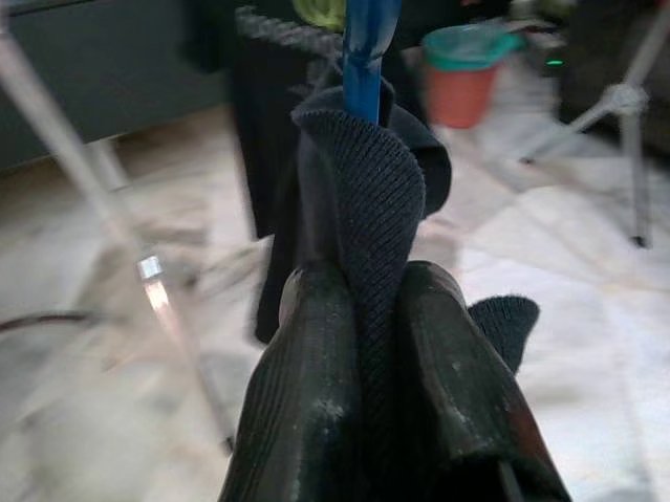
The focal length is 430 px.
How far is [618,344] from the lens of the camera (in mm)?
872

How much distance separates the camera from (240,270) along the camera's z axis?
105.9cm

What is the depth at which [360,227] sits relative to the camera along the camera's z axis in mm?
76

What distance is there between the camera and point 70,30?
918mm

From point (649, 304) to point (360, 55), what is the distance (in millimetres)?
1108

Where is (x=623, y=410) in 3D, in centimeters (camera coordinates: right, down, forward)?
(55.2, 30.5, 79.5)

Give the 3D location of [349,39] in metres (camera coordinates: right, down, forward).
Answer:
(0.003, -0.040, 0.078)

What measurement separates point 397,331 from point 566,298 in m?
1.017

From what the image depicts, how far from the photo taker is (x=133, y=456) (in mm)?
788

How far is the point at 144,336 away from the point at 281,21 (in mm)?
725

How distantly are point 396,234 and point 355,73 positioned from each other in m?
0.032

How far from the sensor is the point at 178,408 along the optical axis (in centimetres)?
83.0

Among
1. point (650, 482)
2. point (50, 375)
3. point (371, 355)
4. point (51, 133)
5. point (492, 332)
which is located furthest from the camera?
point (50, 375)

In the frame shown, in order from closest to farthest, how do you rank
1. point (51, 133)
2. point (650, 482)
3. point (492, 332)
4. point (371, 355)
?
point (371, 355) → point (492, 332) → point (51, 133) → point (650, 482)

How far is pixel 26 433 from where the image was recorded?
823 millimetres

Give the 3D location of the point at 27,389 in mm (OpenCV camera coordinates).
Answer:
(-637, 287, 872)

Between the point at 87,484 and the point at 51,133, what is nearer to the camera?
the point at 51,133

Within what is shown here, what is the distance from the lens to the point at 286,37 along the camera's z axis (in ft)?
1.746

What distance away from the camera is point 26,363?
0.910m

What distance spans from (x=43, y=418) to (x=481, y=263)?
100.1 cm

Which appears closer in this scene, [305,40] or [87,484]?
[305,40]

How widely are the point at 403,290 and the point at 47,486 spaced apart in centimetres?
98.0

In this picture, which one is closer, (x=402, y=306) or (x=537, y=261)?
(x=402, y=306)
